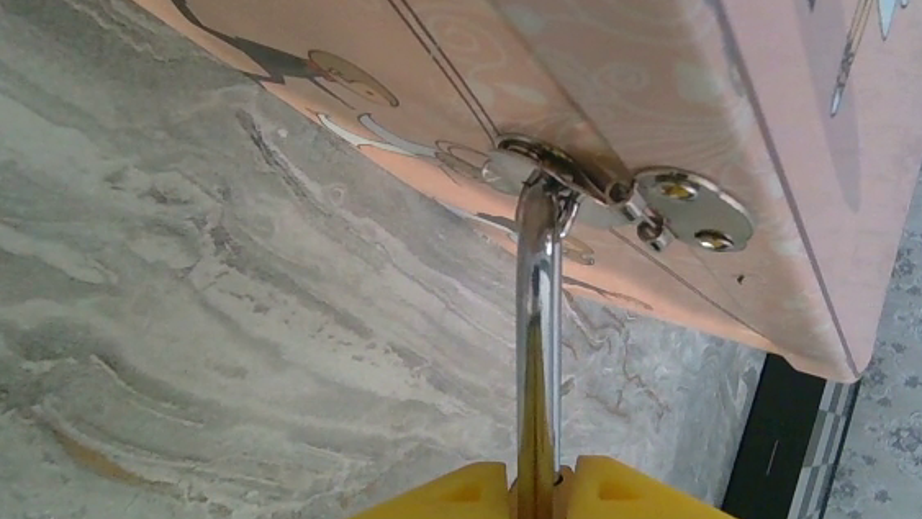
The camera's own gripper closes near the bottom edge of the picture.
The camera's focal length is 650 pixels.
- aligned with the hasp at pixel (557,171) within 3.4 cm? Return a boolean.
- false
